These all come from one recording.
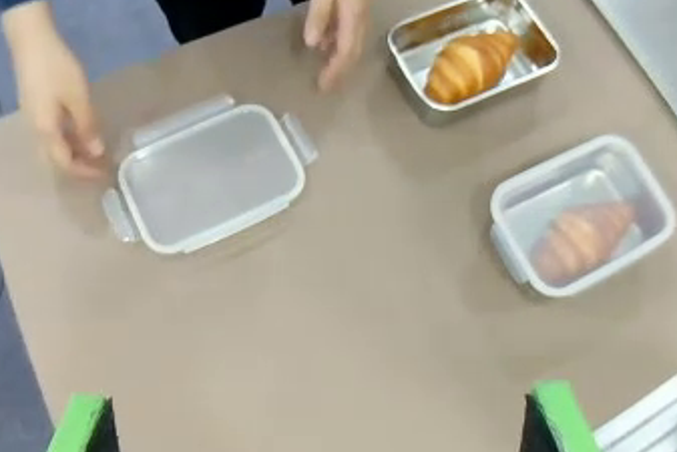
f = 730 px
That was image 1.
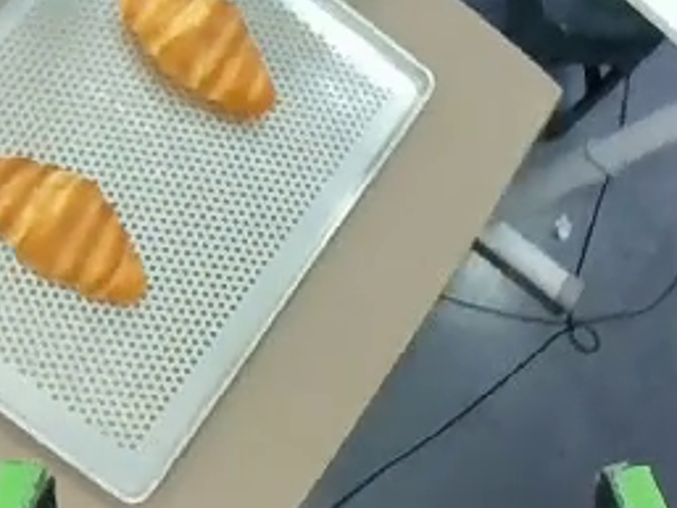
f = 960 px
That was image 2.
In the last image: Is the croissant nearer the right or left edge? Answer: left
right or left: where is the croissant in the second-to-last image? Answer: right
